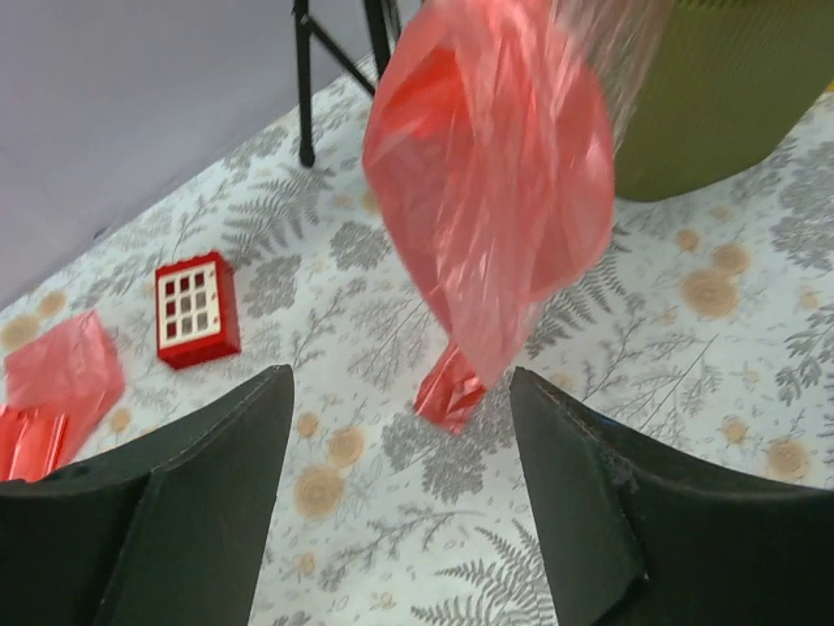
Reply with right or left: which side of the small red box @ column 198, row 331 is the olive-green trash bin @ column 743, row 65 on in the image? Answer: right
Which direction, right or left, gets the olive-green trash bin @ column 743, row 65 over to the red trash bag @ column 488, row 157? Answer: left
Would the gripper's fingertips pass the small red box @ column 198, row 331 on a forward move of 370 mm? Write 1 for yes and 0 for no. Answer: 1
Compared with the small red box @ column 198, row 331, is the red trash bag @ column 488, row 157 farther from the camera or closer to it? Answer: closer
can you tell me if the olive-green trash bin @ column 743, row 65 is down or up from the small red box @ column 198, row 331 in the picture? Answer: up
